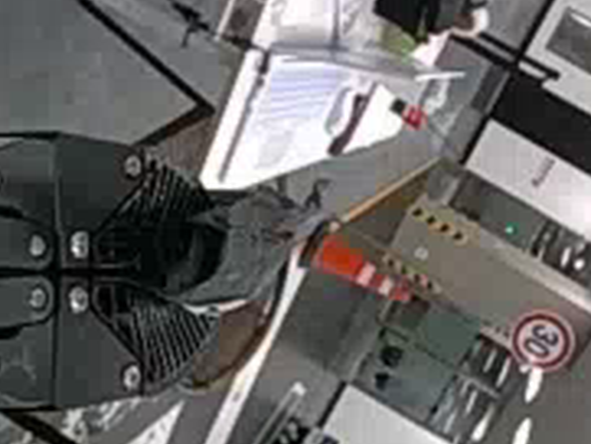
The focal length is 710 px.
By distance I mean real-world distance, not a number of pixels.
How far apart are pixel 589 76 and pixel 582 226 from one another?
6.371 ft

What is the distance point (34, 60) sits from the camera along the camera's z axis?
187.4cm

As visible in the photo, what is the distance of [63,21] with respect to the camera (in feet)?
6.229

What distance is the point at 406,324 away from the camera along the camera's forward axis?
9218 millimetres

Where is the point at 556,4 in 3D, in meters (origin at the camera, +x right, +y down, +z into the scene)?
(3.207, -2.705, 8.457)

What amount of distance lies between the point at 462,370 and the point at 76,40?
824.6cm

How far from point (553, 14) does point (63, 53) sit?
782.1 centimetres

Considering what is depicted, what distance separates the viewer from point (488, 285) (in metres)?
7.632

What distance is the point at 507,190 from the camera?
9.069 metres

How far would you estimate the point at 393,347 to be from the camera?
9.319 meters

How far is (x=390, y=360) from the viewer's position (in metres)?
9.380

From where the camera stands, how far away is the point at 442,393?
9415 mm

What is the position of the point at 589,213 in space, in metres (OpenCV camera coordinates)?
(3.845, -0.129, 8.810)

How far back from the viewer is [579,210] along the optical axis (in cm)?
883.4

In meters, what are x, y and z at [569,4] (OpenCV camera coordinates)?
(3.360, -2.703, 8.410)
